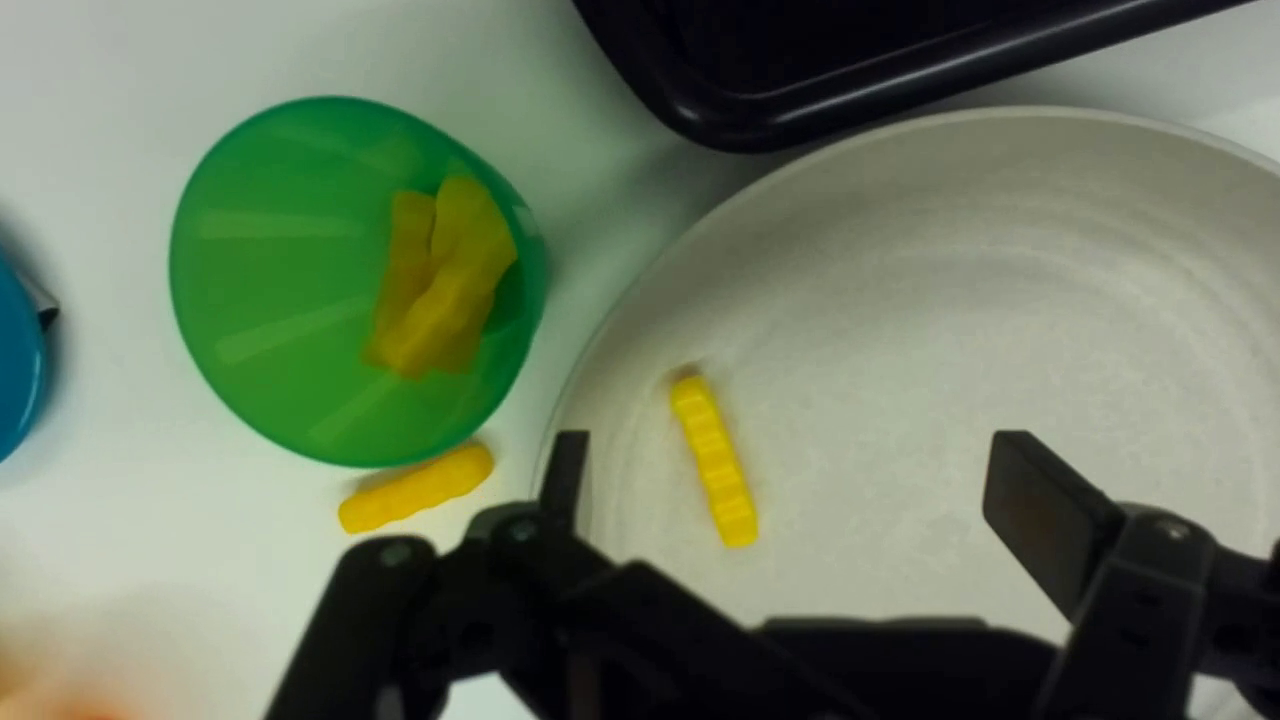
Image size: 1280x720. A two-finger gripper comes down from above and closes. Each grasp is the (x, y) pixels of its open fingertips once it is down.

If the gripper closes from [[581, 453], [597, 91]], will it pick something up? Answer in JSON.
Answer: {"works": false, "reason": "slips"}

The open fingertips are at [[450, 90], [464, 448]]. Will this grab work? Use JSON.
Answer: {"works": true}

